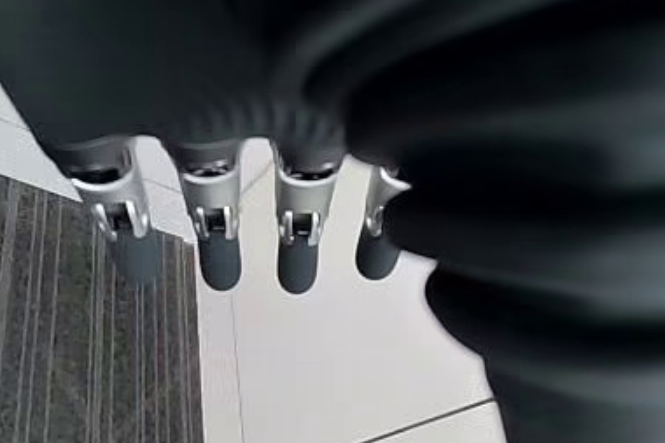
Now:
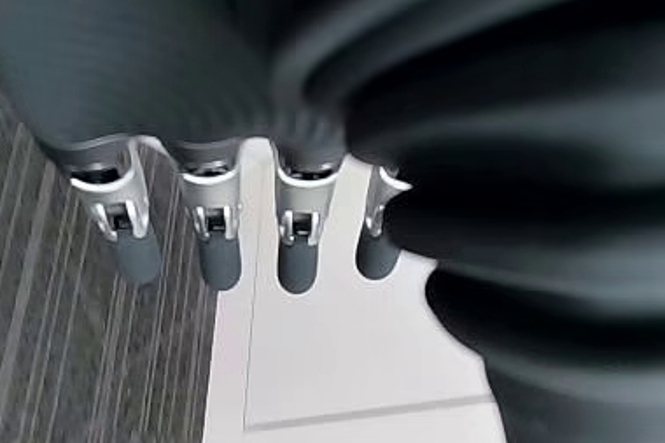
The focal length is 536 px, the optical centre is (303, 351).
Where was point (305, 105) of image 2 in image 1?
on the gripper
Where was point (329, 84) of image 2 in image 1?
on the gripper
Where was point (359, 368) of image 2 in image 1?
[358, 395]
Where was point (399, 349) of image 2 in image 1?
[396, 367]
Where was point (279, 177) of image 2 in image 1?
on the gripper
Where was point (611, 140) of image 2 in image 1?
on the gripper
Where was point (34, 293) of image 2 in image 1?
[6, 378]
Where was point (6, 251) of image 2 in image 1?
out of view
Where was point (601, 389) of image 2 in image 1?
on the gripper
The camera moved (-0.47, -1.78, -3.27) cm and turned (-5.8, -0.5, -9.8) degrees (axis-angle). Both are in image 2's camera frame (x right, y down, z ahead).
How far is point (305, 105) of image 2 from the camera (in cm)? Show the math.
Match in image 1: it moves with the camera, so can't triangulate
Depth ≈ 6.8 cm
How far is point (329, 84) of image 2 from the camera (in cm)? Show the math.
Match in image 1: it moves with the camera, so can't triangulate
Depth ≈ 6.1 cm
